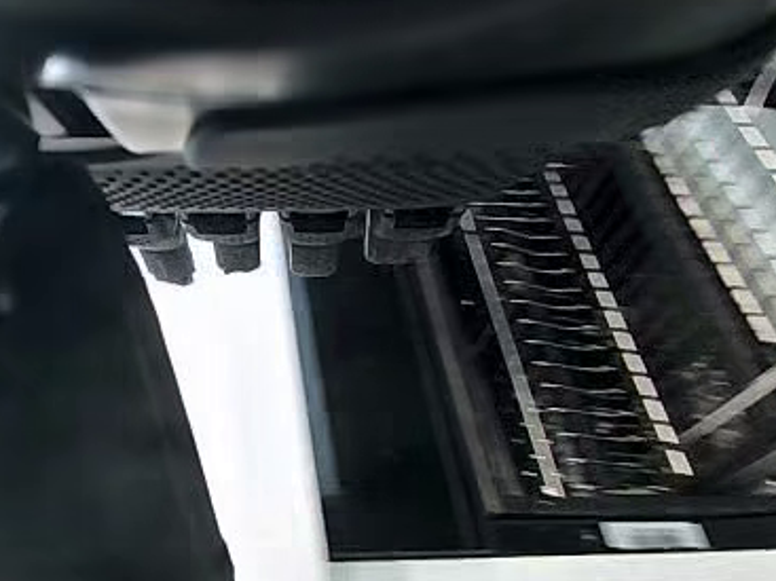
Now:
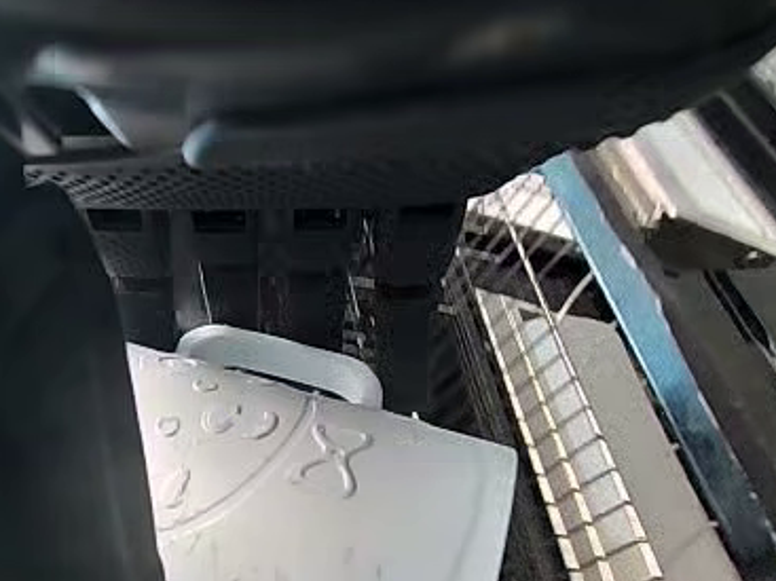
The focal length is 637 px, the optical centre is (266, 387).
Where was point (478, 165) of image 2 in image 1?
on the gripper
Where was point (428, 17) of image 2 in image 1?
on the gripper
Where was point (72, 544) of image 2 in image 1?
on the gripper
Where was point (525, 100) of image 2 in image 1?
on the gripper
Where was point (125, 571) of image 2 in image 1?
on the gripper
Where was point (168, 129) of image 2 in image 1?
on the gripper
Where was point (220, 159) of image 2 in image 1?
on the gripper
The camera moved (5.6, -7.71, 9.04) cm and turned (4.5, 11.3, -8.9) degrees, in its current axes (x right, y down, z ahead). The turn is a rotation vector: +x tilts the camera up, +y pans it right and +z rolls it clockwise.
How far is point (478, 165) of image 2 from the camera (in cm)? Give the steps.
Match in image 1: it moves with the camera, so can't triangulate
Depth by eye ≈ 7.4 cm
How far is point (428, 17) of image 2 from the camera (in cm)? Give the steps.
Match in image 1: it moves with the camera, so can't triangulate
Depth by eye ≈ 4.5 cm
